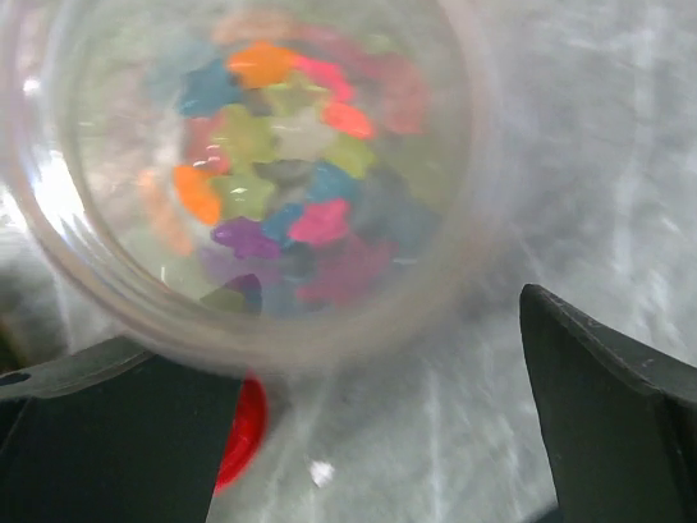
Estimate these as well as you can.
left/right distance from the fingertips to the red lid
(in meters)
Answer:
Left 0.051 m.
